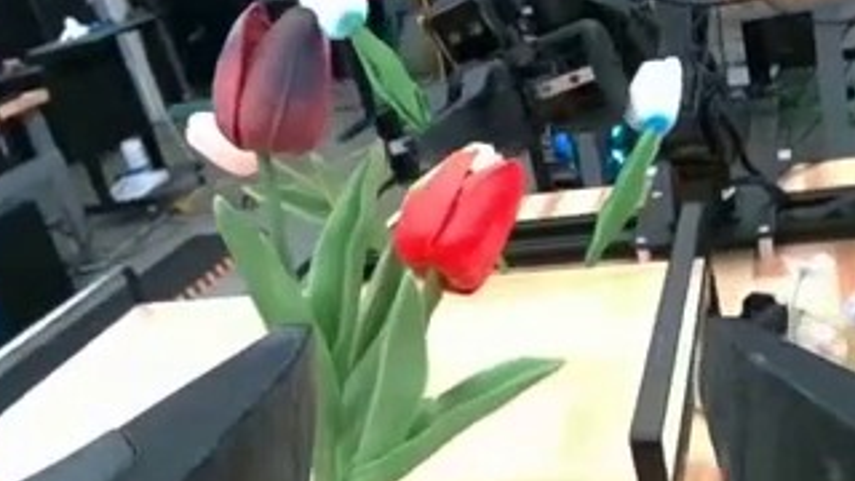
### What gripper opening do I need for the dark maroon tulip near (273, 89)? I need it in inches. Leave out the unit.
1.4

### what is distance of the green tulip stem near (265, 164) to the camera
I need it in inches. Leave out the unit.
10.4

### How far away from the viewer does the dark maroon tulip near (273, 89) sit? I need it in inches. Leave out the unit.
10.2

